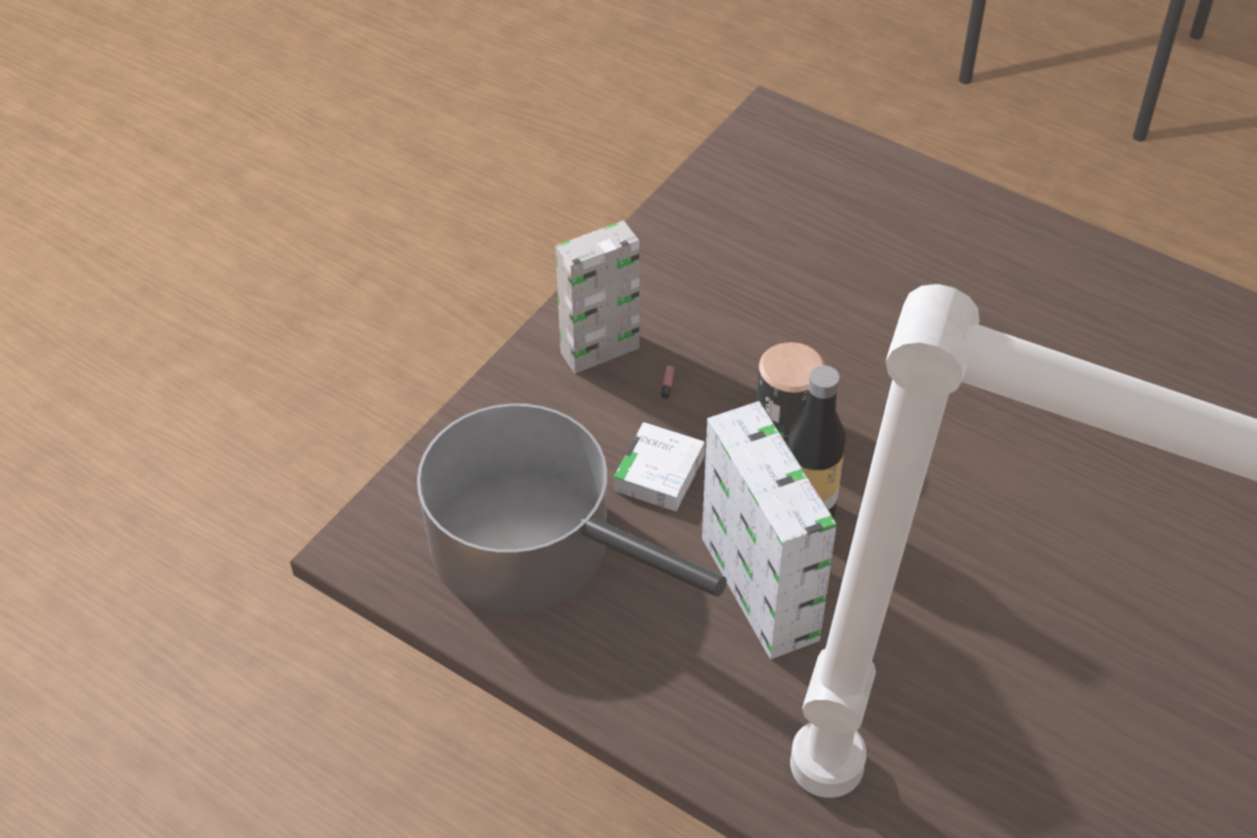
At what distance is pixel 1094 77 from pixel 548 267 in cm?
126.8

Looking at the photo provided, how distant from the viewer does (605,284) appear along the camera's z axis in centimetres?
201.0

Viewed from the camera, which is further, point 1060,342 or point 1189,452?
point 1060,342

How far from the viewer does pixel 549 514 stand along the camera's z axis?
1.956m

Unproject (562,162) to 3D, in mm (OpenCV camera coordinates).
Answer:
(-134, -517, 3540)

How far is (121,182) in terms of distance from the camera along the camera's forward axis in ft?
11.511

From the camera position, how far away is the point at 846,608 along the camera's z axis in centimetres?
151.6

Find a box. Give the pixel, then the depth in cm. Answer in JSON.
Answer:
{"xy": [659, 466], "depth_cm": 197.1}

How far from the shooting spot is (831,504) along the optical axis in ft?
6.272

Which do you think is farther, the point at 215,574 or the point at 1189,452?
the point at 215,574

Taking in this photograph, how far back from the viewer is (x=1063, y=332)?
2138mm

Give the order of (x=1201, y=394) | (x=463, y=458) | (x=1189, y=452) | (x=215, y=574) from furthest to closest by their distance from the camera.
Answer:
(x=215, y=574)
(x=1201, y=394)
(x=463, y=458)
(x=1189, y=452)

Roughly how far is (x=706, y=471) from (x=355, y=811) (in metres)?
1.049

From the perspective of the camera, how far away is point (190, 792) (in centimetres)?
263.0

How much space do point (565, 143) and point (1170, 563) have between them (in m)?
1.949

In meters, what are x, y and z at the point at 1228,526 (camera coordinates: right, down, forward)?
(0.664, 0.119, 1.947)

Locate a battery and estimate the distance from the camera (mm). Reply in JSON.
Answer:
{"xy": [667, 382], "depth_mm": 2075}

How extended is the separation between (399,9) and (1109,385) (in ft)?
9.460

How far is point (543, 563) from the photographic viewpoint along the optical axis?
181.4 centimetres
